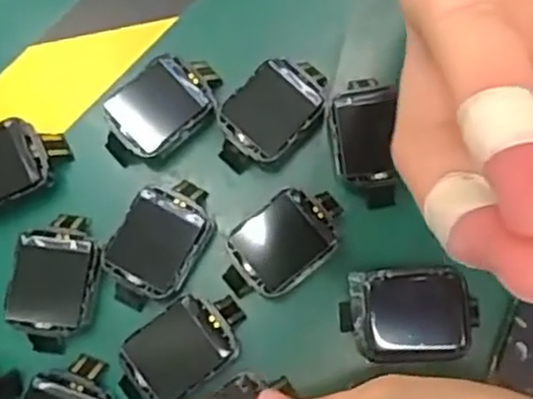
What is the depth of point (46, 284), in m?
0.280
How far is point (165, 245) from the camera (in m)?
0.284
